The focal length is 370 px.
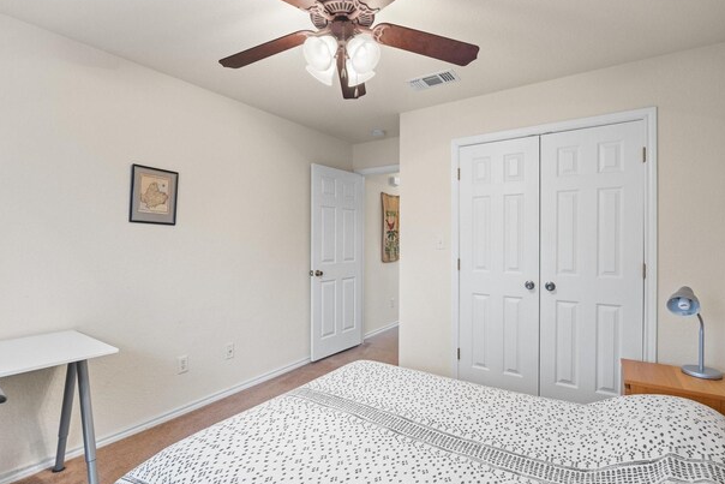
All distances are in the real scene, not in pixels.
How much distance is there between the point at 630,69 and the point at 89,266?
3.65m

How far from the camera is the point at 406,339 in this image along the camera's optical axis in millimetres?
3305

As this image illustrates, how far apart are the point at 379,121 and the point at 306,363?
2.52 m

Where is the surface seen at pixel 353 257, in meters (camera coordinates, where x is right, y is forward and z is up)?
(-0.10, 4.38, -0.18)

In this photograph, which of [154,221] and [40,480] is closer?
[40,480]

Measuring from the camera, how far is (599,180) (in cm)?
253

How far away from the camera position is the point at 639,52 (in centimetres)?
229

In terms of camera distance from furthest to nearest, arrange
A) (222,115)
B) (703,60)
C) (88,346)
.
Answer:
(222,115) > (703,60) > (88,346)

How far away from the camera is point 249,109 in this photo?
325cm

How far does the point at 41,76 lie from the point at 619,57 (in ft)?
11.3

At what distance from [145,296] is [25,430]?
2.96 feet

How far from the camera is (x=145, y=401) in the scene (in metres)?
2.55

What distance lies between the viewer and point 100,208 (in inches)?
91.8

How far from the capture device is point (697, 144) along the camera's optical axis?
2237 mm

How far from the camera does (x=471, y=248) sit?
302 centimetres

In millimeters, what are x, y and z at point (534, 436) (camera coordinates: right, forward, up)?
(622, 1353, -701)

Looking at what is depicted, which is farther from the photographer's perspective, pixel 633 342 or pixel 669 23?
pixel 633 342

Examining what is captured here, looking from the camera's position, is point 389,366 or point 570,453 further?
point 389,366

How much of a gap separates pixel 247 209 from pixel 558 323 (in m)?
2.62

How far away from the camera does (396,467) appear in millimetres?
1163

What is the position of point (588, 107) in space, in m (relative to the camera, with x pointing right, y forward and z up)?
(1.56, 2.57, 0.93)

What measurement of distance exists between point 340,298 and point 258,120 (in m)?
2.04

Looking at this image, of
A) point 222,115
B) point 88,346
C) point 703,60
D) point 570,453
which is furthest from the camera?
point 222,115
